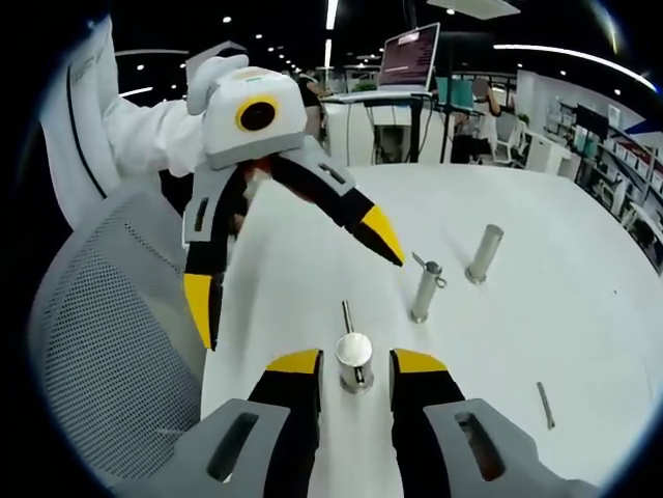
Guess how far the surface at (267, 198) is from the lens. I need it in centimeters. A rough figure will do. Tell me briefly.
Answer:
It's roughly 38 cm from the lens.
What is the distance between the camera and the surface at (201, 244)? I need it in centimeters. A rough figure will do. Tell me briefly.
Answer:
Roughly 12 cm from the viewpoint.
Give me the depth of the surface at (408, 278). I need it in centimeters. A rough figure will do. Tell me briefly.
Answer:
It's 22 cm away.
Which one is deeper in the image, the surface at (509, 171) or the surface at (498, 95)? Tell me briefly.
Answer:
My answer is the surface at (498, 95).
